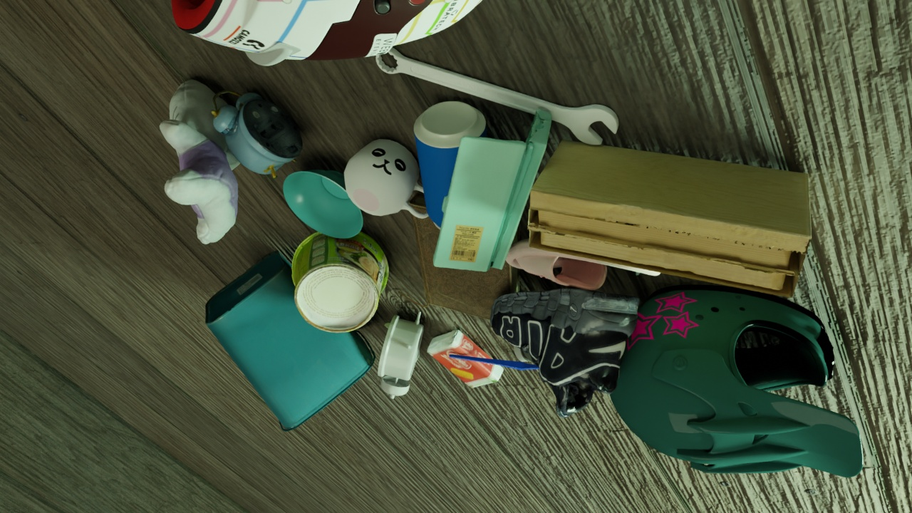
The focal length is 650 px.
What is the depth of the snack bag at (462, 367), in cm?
110.9
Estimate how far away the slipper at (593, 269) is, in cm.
76.2
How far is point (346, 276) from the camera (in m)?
0.915
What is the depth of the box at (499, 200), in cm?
71.8
